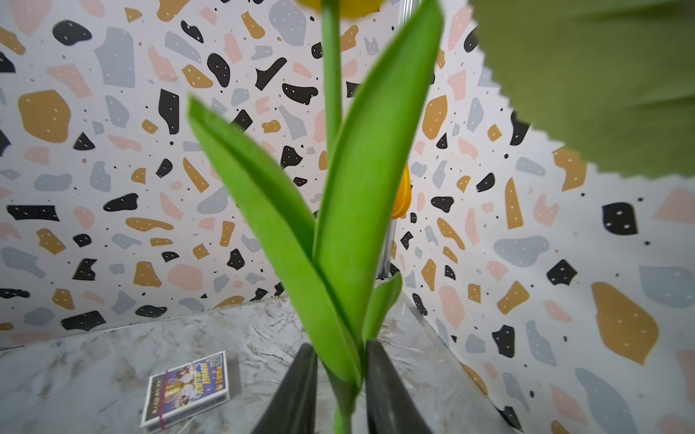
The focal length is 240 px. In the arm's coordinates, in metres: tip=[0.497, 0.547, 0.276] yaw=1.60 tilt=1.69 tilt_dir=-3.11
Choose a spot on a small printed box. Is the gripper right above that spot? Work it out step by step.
Small printed box: pixel (192, 387)
Going straight down, the gripper lands: below the image
Offset right in the image ≈ -0.175 m
Offset up in the image ≈ 0.144 m
Image right, in the arm's axes = (cos(yaw), sin(yaw)) = (cos(1.60), sin(1.60)) = (-0.029, 1.000)
Image up, in the arm's axes = (-sin(yaw), cos(yaw)) = (-1.000, -0.029)
Move = offset right × image right + offset up × image up = -0.175 × (-0.029, 1.000) + 0.144 × (-1.000, -0.029) = (-0.139, -0.179) m
Goal = tip + move = (0.497, 0.547) + (-0.139, -0.179) = (0.358, 0.368) m
Length of the move = √((-0.139)² + (-0.179)²) = 0.227 m
Lined up (within 0.02 m)? 0.227 ≥ 0.02, so no
